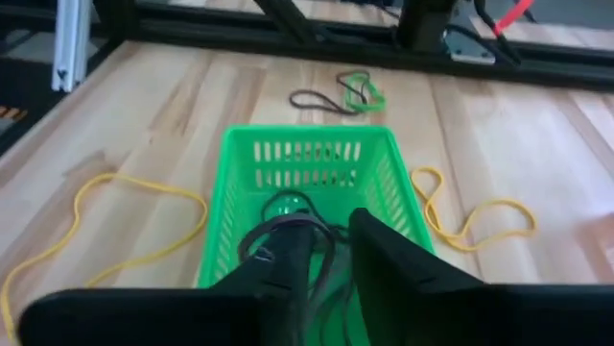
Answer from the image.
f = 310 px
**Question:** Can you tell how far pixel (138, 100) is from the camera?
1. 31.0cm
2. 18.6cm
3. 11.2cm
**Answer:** 1

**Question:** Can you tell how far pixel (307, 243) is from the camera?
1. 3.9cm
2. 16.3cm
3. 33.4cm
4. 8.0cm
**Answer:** 4

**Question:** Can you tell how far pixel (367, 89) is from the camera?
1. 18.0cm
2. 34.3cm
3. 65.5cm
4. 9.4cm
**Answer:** 2

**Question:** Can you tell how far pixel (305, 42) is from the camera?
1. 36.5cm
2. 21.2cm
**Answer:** 1

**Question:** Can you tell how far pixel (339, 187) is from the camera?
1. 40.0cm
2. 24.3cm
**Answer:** 2

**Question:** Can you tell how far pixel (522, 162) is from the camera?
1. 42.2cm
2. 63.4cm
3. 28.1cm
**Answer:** 3

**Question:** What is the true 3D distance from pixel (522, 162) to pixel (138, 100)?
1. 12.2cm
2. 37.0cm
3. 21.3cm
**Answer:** 2

